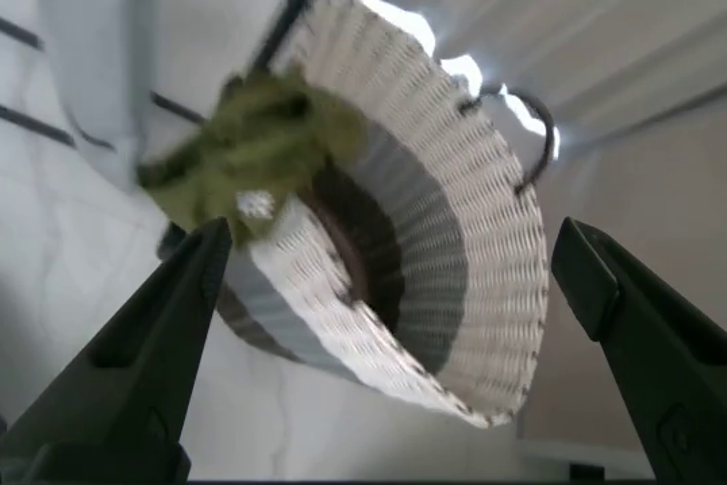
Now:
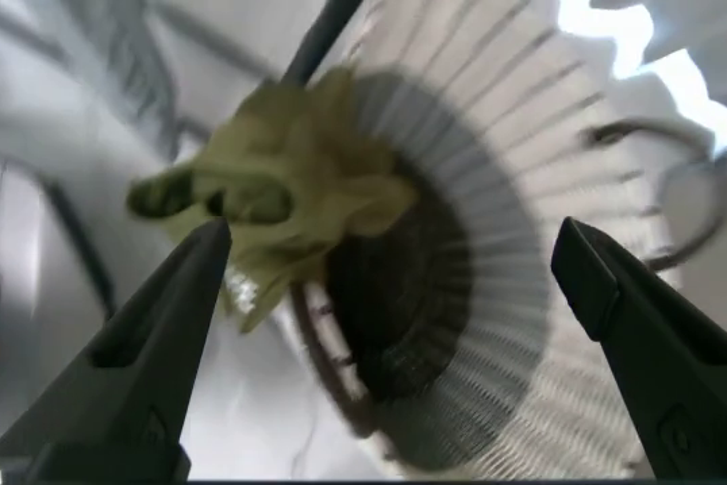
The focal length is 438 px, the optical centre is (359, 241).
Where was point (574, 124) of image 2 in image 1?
[448, 103]
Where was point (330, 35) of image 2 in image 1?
[273, 58]
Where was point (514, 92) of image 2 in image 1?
[404, 89]
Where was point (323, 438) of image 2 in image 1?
[298, 431]
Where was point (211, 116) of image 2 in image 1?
[152, 157]
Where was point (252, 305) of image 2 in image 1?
[270, 216]
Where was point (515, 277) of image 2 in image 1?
[431, 239]
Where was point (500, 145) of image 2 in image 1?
[401, 132]
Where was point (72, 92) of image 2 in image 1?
[19, 143]
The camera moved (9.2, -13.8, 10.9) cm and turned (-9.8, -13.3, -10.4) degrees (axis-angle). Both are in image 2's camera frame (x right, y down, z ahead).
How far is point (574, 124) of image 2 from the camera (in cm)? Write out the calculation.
Same point in image 1: (448, 103)
Lens distortion: small
With the camera's turn undone = (448, 103) rotated by (9.8, 13.3, 10.4) degrees = (608, 30)
Shift in y = 30 − 124 = -94 px
Pixels from centre = 30 − 241 = -211 px
Depth = (focal length × move down − pixels from centre × move ahead) / shift = (438 × (-13.8) − (-211) × 10.9) / (-94) = (-6044.4 − (-2299.9)) / (-94) = -3744.5 / (-94) = 39.8 cm
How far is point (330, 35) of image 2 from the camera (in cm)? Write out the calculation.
Same point in image 1: (273, 58)
Lens distortion: small
With the camera's turn undone = (273, 58) rotated by (9.8, 13.3, 10.4) degrees = (417, -40)
Shift in x = 417 − 330 = 87 px
Pixels from centre = 417 − 359 = 58 px
Depth = (focal length × move right − pixels from centre × move ahead) / shift = (438 × 9.2 − 58 × 10.9) / 87 = (4029.6 − 632.2) / 87 = 3397.4 / 87 = 39.1 cm
